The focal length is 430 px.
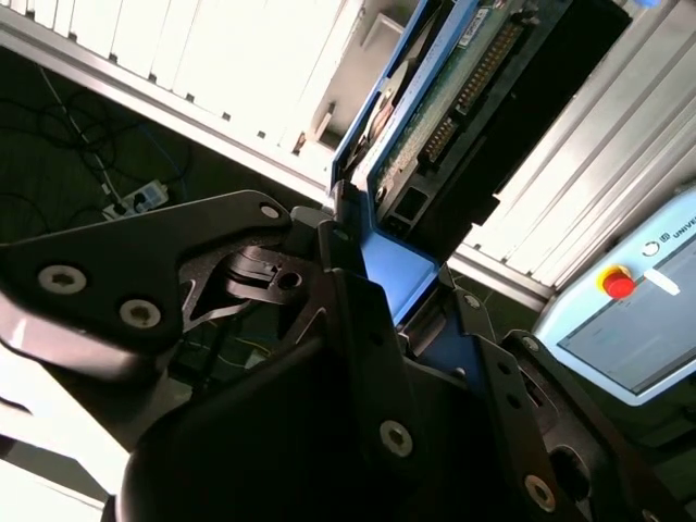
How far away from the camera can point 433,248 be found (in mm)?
131

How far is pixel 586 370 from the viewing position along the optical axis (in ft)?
1.855

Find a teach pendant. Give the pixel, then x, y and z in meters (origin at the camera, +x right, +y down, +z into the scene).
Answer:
[632,314], at (0.346, 0.068, 0.515)

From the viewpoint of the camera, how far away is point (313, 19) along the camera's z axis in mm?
398

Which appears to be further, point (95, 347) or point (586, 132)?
point (586, 132)

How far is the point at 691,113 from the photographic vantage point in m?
0.430

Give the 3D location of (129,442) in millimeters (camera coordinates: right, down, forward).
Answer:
(-32, 27, 62)

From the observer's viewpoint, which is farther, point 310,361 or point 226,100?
point 226,100

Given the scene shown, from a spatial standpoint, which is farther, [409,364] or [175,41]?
[175,41]

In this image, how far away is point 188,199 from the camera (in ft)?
4.624

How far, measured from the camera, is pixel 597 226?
497 millimetres

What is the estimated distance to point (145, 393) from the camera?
0.069 m

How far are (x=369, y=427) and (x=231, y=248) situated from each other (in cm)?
5.1

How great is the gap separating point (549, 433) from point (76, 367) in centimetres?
10.4

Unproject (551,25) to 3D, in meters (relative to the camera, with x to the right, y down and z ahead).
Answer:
(0.048, -0.055, 0.100)

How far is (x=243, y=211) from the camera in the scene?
4.10 inches

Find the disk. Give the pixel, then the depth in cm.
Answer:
(440, 102), 12.6 cm

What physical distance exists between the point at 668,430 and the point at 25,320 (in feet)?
8.097

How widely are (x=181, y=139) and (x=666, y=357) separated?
1295 millimetres
